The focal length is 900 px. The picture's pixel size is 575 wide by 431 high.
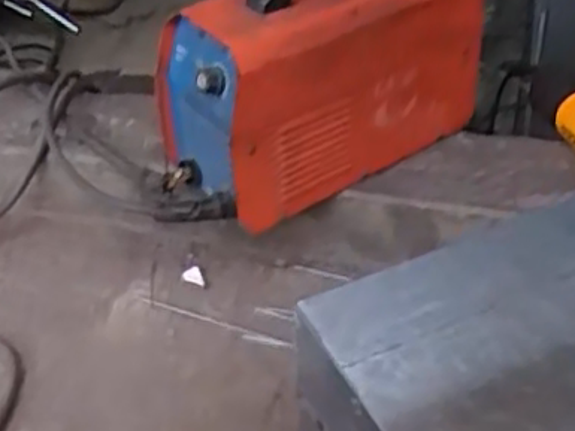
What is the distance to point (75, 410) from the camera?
0.877 meters

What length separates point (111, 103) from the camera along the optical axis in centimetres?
108.9

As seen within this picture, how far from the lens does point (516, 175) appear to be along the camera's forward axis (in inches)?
38.20

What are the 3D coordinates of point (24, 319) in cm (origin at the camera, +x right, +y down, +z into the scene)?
(-29.2, 11.6, 99.9)

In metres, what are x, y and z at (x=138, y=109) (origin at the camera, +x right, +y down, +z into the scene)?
(-0.180, -0.128, 1.077)

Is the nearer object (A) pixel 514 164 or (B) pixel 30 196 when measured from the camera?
(A) pixel 514 164

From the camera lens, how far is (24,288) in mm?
1034

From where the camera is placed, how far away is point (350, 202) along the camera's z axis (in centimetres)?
95.4

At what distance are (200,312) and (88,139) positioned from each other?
9.45 inches

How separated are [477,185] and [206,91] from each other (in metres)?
0.316

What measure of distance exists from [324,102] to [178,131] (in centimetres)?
17.1

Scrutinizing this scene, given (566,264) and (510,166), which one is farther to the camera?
(510,166)

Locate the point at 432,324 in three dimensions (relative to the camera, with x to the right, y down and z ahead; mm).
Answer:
(90, 68, 563)

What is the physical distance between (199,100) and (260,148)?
7.8 centimetres

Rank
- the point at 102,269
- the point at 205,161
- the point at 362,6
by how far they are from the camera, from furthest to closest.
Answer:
the point at 102,269, the point at 205,161, the point at 362,6

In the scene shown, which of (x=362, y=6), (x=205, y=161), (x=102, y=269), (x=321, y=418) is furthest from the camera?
(x=102, y=269)

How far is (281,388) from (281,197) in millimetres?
192

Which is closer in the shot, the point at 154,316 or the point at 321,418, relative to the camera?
the point at 321,418

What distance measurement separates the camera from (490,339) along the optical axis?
1.880 feet

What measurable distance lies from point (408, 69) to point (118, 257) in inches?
15.92

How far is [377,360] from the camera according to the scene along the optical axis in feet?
1.808

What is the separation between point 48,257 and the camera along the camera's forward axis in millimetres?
1067

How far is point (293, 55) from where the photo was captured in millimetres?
814
